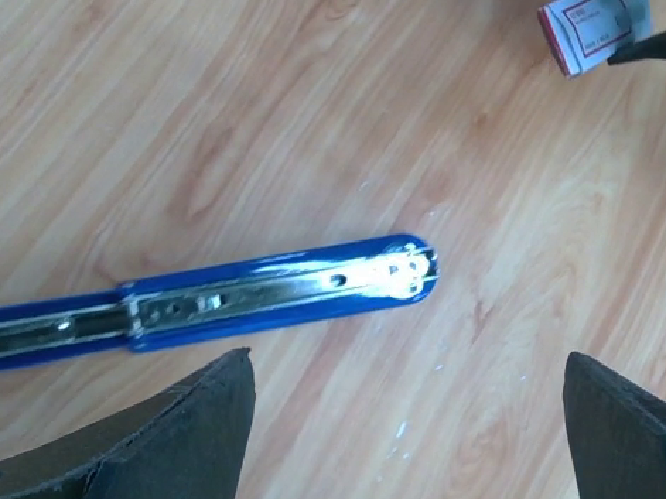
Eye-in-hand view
With the spot at (0, 371) as zero, what's the depth of the spot at (123, 202) in centimeters?
The camera's distance to the spot at (123, 202) is greater than its distance to the spot at (0, 371) by 3.9 centimetres.

How far is the spot at (0, 371) away from the spot at (245, 417) in centimeters?
The distance from the spot at (0, 371) to the spot at (245, 417) is 15.0 centimetres.

Distance of the stapler @ (269, 290) from the lens in centimeters?
The estimated depth of the stapler @ (269, 290) from the camera is 27.6 centimetres.

Which is nearer to the camera, would you say: the spot at (245, 417) or the spot at (263, 450)?
Comparing how far the spot at (245, 417) and the spot at (263, 450) are from the camera, the nearer is the spot at (245, 417).

depth from camera for the spot at (519, 366)
I need it in centimeters.
From the look of it, the spot at (519, 366) is 33.3 centimetres from the camera.

